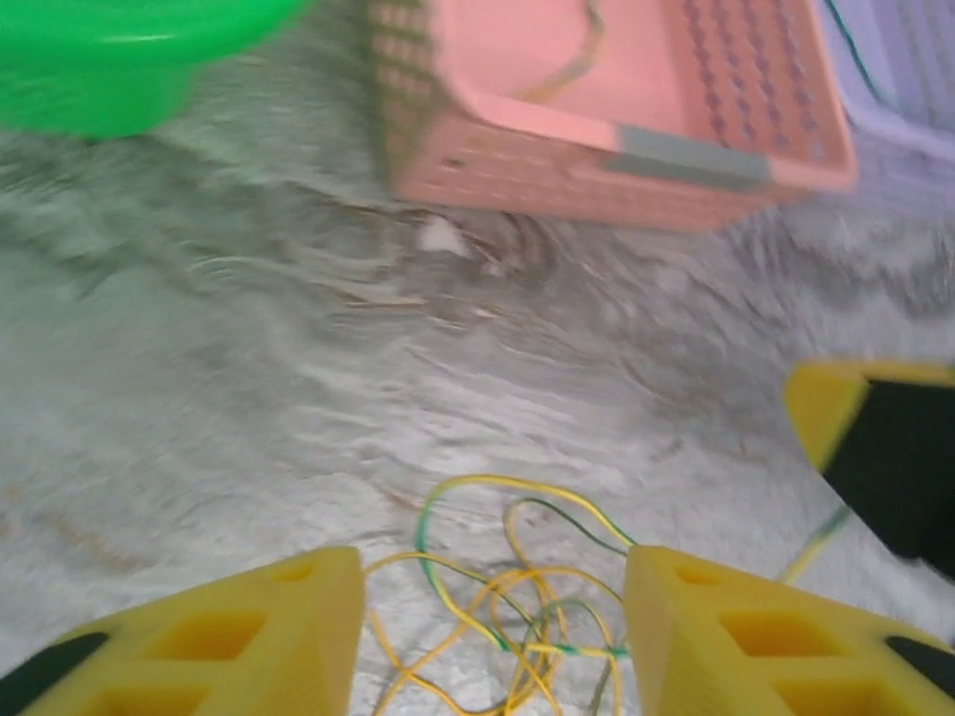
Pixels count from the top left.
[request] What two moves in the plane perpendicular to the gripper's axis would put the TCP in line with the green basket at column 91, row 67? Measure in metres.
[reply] 0.086 m left, 0.074 m up.
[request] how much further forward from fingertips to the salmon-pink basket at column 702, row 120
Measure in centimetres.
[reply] 29.5 cm.
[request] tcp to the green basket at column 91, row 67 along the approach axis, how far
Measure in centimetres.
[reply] 6.8 cm.
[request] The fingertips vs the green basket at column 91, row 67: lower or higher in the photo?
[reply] Lower.
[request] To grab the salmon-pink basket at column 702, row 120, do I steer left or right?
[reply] Right.
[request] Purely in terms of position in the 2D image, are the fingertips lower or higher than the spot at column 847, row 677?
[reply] Higher.
